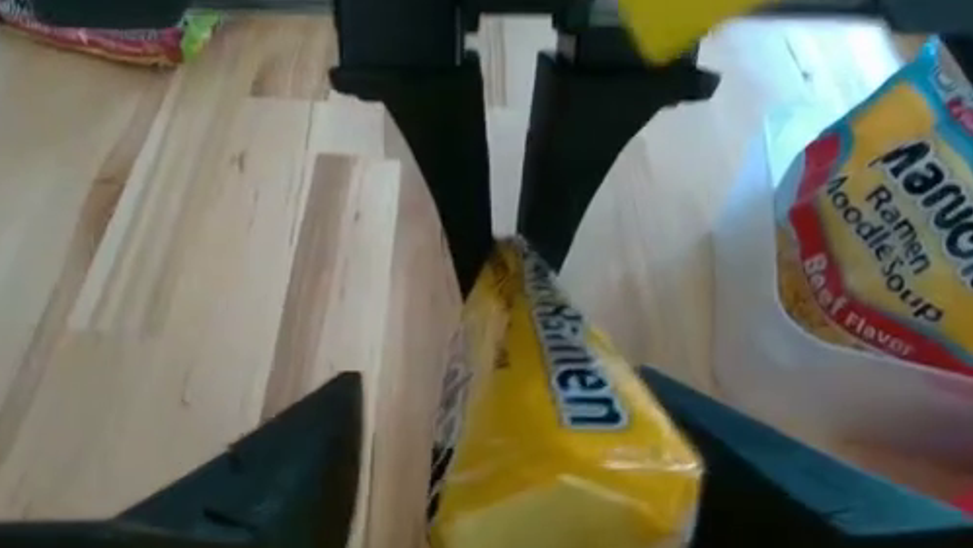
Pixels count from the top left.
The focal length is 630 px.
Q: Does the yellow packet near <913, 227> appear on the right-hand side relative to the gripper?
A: yes
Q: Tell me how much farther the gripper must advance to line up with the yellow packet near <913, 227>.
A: 113 millimeters
